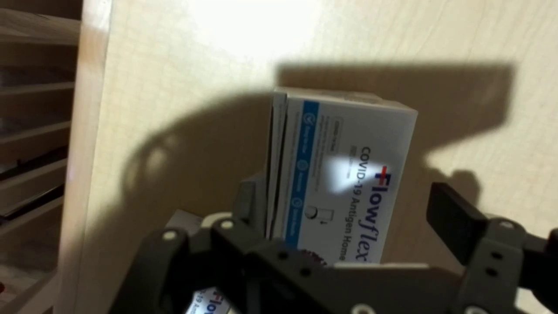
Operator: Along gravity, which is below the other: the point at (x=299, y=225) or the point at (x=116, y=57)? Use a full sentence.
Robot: Of the point at (x=299, y=225) and the point at (x=116, y=57), the point at (x=116, y=57) is lower.
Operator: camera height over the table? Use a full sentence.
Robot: The lens's height over the table is 21.8 centimetres.
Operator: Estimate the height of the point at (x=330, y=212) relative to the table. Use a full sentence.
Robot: The point at (x=330, y=212) is 6.8 centimetres above the table.
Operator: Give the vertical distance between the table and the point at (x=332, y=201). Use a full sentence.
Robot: Relative to the table, the height of the point at (x=332, y=201) is 6.8 centimetres.
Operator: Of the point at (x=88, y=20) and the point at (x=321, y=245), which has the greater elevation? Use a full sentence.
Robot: Of the point at (x=88, y=20) and the point at (x=321, y=245), the point at (x=321, y=245) is higher.
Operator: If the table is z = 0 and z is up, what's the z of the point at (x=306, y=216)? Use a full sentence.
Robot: The point at (x=306, y=216) is 6.8 centimetres above the table.
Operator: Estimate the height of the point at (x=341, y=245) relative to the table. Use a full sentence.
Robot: Measured up from the table, the point at (x=341, y=245) is at 6.8 centimetres.
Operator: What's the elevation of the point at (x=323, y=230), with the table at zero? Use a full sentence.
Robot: The point at (x=323, y=230) is 6.8 centimetres above the table.
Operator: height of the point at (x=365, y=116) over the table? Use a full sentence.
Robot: Relative to the table, the height of the point at (x=365, y=116) is 6.7 centimetres.
